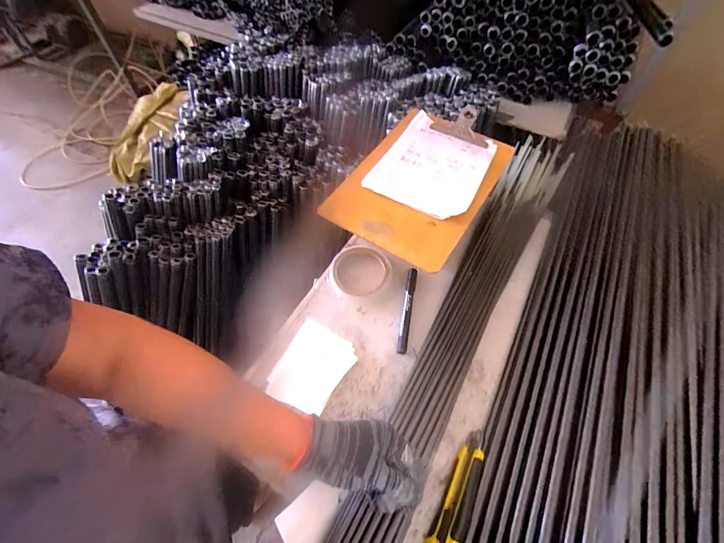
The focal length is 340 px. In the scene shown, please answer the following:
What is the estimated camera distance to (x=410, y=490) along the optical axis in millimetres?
331

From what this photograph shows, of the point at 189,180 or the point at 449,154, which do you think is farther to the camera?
the point at 189,180

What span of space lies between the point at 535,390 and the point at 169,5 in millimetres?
1359

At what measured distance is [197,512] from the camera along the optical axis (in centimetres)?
31.0

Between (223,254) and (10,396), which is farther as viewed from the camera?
(223,254)

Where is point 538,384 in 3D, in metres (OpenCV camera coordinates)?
(0.246, 0.157, 0.475)

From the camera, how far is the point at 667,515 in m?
0.389

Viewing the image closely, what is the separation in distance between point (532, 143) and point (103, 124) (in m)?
2.172

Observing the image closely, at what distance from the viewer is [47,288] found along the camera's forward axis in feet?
0.815

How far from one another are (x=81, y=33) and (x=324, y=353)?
259.9 centimetres

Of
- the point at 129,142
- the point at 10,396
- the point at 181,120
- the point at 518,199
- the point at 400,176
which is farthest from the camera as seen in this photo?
the point at 129,142

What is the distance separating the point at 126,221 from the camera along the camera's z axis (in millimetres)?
652

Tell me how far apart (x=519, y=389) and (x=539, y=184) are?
394 millimetres

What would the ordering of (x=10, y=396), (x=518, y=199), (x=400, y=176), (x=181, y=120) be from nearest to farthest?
(x=10, y=396), (x=400, y=176), (x=518, y=199), (x=181, y=120)

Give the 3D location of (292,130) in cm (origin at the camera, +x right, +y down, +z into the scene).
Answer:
(-16.6, -33.6, 81.3)

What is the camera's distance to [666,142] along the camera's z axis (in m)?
0.668

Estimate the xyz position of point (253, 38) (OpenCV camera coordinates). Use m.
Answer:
(-0.276, -0.592, 0.867)

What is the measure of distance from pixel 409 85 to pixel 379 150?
338 millimetres

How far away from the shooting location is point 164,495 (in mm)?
264

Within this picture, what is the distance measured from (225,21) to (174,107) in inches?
24.92

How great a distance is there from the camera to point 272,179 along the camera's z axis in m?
0.766

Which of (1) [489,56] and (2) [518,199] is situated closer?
(2) [518,199]

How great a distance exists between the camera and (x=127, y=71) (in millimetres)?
1750
